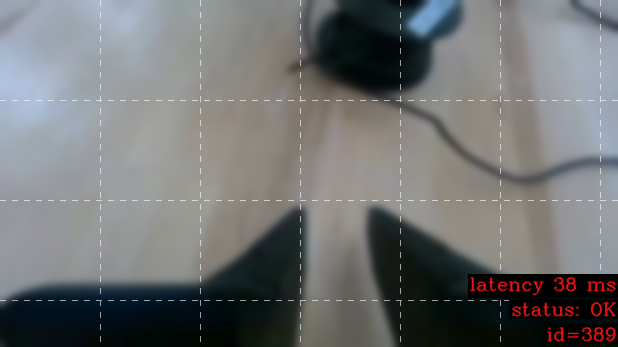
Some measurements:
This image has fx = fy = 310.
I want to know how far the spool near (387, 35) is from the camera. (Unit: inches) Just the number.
5.3
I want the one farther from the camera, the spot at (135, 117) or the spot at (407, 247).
spot at (135, 117)
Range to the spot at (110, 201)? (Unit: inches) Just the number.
4.8
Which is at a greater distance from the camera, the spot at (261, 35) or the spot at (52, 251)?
spot at (261, 35)
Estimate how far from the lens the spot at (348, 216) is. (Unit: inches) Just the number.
5.0
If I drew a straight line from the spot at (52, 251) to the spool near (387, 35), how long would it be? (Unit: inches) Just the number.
6.1
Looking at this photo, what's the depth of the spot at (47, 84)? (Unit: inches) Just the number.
5.7
